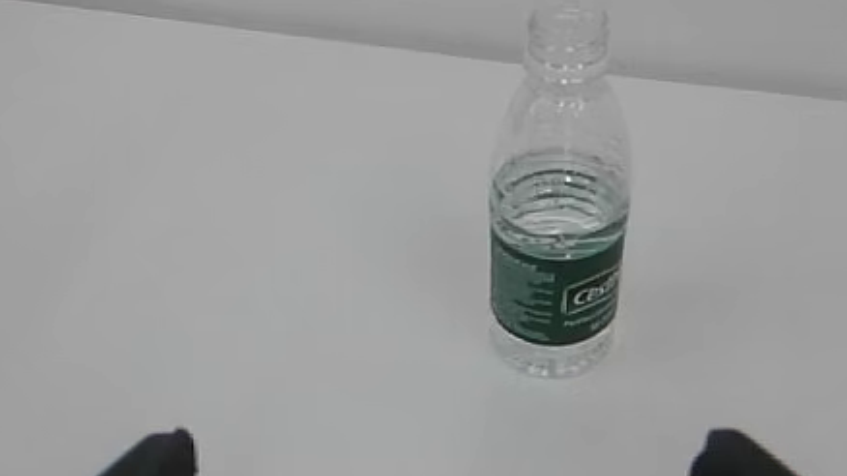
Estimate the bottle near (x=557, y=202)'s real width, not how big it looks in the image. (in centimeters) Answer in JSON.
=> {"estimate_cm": 5.7}
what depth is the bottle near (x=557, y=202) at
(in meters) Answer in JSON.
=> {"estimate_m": 0.376}
